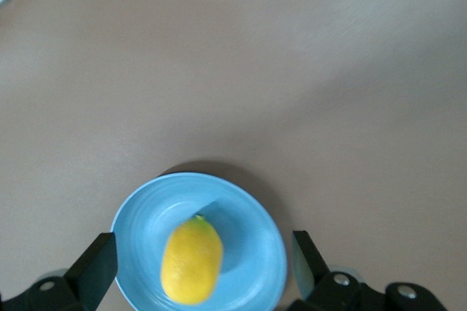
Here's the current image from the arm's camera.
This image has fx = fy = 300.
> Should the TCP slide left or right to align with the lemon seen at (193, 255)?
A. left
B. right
A
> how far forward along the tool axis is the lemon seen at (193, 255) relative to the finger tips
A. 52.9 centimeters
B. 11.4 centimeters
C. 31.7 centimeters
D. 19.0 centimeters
B
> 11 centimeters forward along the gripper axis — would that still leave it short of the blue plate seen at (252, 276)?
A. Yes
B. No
A
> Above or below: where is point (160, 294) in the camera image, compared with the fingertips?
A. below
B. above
A
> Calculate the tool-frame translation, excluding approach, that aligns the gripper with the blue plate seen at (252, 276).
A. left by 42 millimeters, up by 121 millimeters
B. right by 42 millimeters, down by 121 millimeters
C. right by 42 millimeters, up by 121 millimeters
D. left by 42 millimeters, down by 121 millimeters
B
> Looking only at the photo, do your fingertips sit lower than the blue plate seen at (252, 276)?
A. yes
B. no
B
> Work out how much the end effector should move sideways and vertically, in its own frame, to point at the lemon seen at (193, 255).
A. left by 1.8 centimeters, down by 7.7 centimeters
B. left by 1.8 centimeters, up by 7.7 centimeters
A
